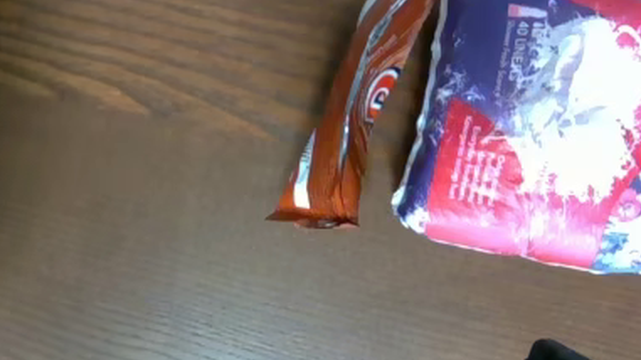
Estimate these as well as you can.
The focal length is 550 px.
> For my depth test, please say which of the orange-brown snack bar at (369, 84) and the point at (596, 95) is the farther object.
orange-brown snack bar at (369, 84)
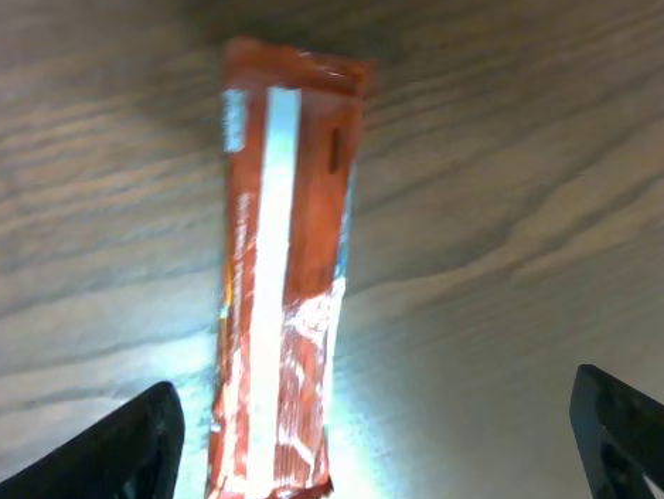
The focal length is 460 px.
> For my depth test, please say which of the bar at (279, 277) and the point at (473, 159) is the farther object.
point at (473, 159)
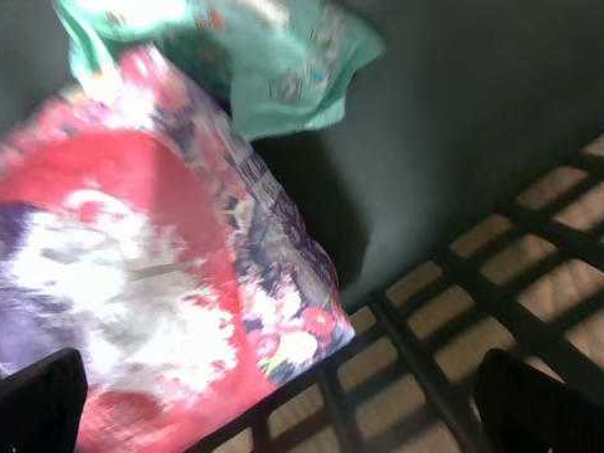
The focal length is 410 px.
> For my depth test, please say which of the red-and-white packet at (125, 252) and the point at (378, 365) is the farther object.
point at (378, 365)
